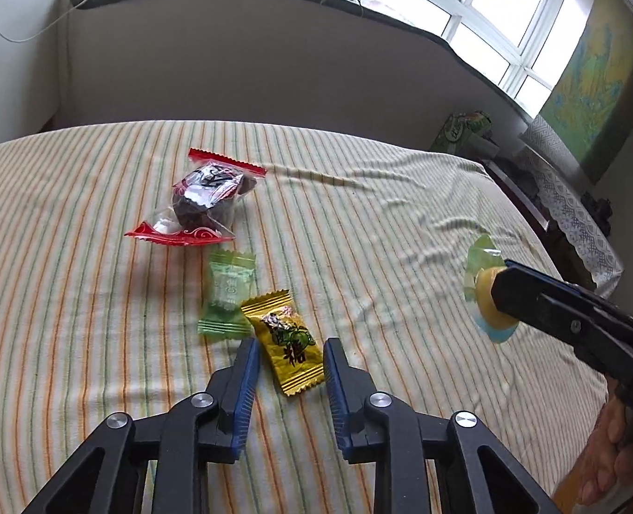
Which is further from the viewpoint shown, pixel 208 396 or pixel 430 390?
pixel 430 390

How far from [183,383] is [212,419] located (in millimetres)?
39

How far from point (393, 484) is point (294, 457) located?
63 millimetres

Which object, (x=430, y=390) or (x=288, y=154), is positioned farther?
(x=288, y=154)

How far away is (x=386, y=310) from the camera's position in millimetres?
158

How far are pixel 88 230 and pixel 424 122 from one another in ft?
2.940

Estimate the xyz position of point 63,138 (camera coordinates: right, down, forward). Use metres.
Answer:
(-0.212, -0.107, 0.157)

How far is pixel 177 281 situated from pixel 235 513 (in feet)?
0.350

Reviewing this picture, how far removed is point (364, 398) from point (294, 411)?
0.041 m

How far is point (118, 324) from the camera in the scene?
101mm

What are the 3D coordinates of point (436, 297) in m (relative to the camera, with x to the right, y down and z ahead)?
(0.081, 0.026, 0.180)

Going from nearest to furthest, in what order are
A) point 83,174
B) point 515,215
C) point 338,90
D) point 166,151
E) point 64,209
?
point 64,209 → point 83,174 → point 166,151 → point 515,215 → point 338,90

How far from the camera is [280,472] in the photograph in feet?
0.283

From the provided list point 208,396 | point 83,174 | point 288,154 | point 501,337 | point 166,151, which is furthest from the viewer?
point 288,154

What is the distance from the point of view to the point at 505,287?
3.66 inches

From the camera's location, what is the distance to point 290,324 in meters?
0.120

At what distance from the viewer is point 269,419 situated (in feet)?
0.327

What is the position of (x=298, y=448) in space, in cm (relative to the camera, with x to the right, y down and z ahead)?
(-0.6, 7.6, 9.5)

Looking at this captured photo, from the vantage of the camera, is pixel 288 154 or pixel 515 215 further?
pixel 515 215

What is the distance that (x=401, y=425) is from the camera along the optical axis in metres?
0.064

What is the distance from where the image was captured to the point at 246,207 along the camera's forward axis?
0.173m

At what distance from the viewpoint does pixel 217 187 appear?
136mm

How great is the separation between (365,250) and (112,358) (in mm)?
156
